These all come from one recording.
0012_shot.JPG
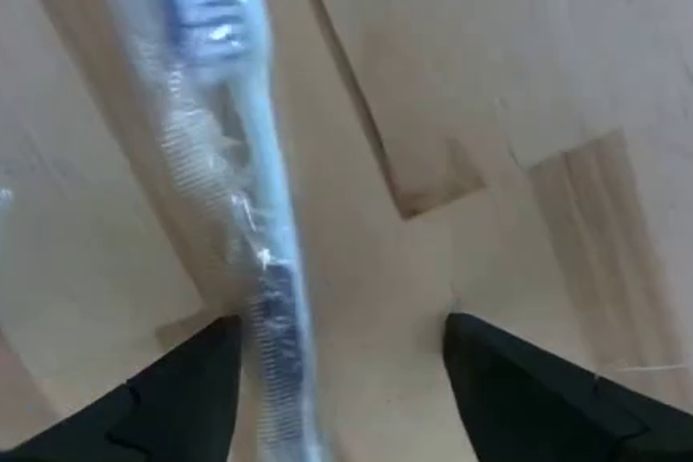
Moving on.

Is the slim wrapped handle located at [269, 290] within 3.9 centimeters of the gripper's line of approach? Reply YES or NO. YES
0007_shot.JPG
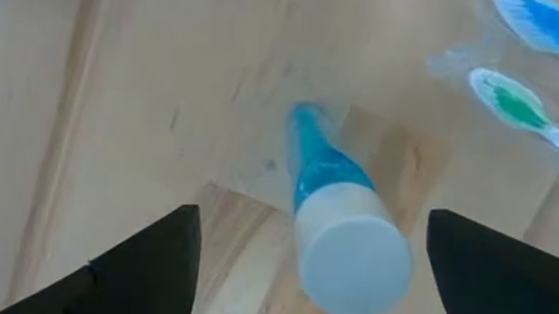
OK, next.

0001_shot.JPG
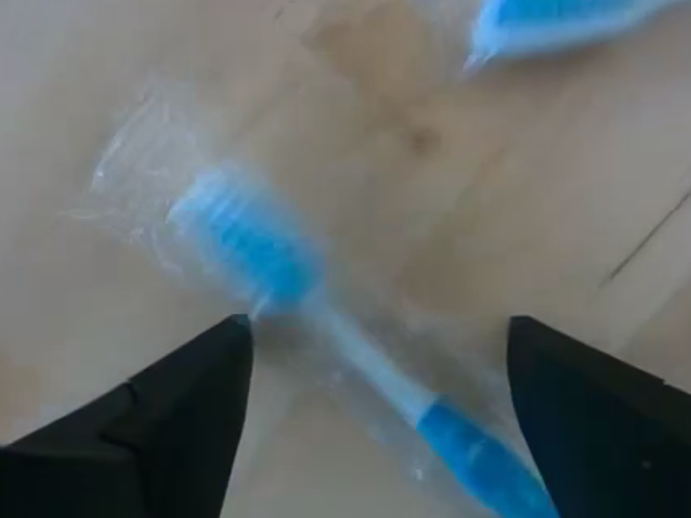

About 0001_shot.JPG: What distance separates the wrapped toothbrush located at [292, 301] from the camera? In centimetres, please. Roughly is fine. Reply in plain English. The camera is 9 centimeters from the wrapped toothbrush located at [292, 301].
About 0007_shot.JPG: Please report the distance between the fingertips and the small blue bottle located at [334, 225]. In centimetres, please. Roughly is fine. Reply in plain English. roughly 2 centimeters
